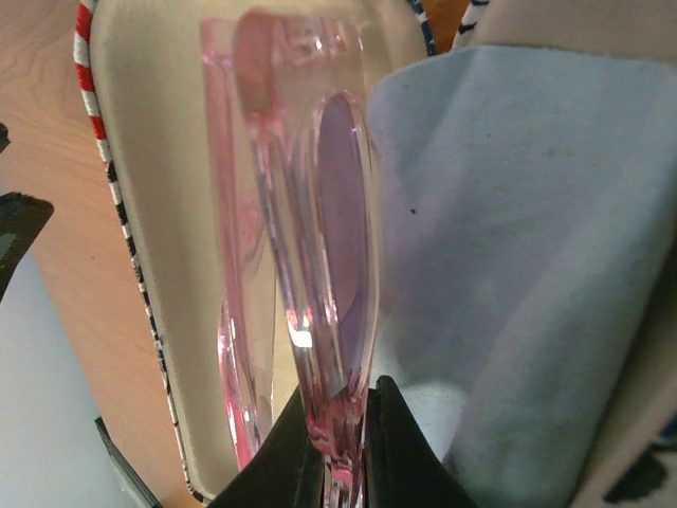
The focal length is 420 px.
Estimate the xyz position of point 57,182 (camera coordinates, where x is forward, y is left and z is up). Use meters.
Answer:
(0.298, 0.204, 0.051)

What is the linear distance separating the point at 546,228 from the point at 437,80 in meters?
0.033

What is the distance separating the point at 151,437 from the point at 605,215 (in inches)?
18.33

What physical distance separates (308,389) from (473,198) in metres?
0.048

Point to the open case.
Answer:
(160, 212)

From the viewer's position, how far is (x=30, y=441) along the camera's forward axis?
2.025 ft

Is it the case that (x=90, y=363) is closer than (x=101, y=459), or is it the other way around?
(x=90, y=363)

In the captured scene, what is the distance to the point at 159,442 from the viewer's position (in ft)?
1.317

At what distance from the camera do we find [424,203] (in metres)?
0.084

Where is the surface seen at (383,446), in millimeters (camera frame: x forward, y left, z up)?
(64, -7, -30)

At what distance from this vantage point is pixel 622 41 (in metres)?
0.059

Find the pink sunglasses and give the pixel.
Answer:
(318,266)

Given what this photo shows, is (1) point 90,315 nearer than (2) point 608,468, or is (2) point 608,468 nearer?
(2) point 608,468

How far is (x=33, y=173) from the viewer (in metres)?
0.341

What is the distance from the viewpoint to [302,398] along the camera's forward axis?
0.261 ft

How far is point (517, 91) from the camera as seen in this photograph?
0.068 metres

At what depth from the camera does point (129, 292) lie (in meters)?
0.277

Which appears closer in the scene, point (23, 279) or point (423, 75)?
point (423, 75)
